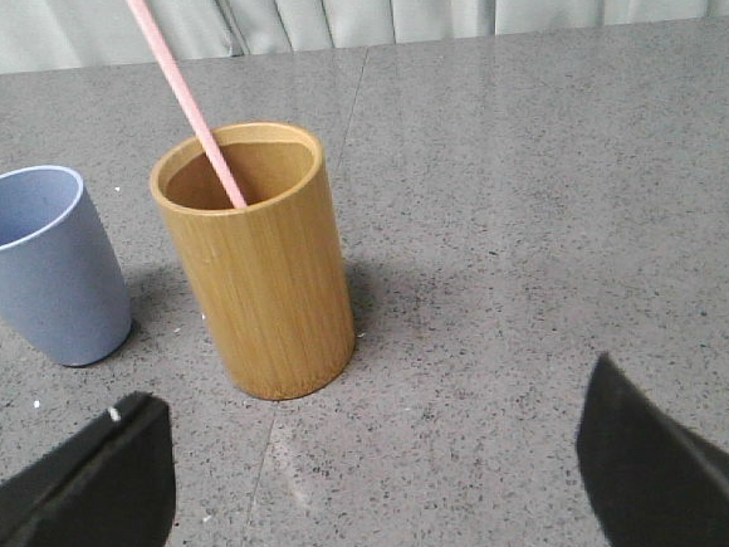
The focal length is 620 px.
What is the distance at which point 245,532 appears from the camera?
29.4 cm

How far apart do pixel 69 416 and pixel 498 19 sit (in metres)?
0.57

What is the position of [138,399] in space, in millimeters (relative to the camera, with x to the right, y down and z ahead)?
(-40, 22, 109)

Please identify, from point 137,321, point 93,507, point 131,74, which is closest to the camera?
point 93,507

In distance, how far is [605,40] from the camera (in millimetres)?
632

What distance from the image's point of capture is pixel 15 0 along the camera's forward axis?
71.1 cm

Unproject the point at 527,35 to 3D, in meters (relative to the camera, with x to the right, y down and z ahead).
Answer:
(0.174, -0.254, 0.665)

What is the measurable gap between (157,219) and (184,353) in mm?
155

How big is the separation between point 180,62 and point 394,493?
1.984 feet

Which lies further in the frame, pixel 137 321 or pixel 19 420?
pixel 137 321

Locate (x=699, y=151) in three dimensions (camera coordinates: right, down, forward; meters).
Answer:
(0.253, -0.092, 0.473)

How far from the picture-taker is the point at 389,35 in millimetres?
692

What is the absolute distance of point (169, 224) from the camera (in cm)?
28.2

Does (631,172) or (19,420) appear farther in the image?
(631,172)

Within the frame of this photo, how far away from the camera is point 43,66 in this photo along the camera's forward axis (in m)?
0.77

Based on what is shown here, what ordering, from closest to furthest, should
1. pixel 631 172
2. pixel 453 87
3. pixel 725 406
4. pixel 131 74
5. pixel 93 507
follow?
1. pixel 93 507
2. pixel 725 406
3. pixel 631 172
4. pixel 453 87
5. pixel 131 74

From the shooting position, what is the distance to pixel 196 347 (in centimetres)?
38.5

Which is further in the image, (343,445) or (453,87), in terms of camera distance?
(453,87)

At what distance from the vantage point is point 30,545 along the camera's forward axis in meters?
0.07

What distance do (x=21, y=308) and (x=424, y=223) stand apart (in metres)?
0.26

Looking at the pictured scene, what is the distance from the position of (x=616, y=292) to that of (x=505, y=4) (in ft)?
1.34

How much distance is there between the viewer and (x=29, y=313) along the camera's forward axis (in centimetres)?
34.1

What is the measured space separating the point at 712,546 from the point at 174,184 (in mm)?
274
